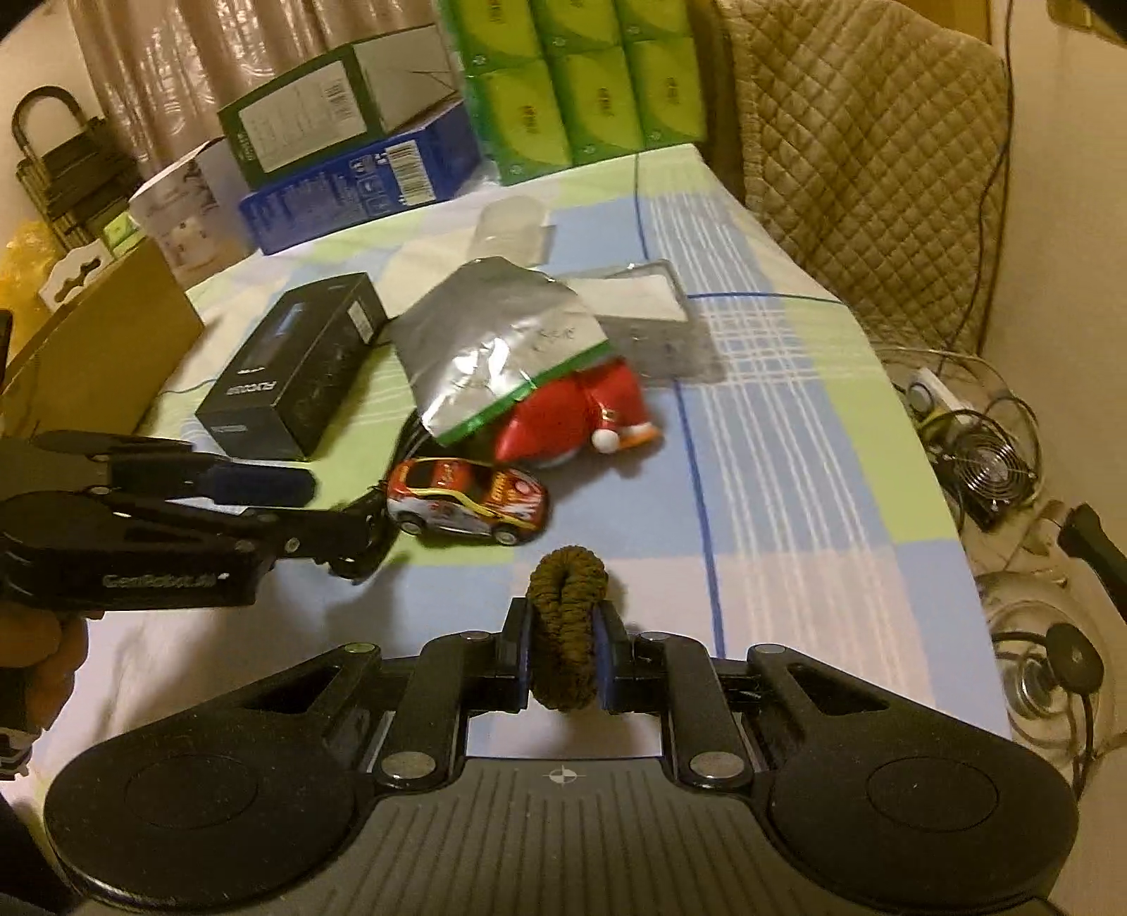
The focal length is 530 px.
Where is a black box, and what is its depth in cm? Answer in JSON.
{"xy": [272, 405], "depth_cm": 24.9}
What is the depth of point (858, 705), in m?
0.067
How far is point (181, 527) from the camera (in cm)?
12.6
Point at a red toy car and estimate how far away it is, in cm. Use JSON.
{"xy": [444, 494], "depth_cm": 20.2}
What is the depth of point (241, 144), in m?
0.434
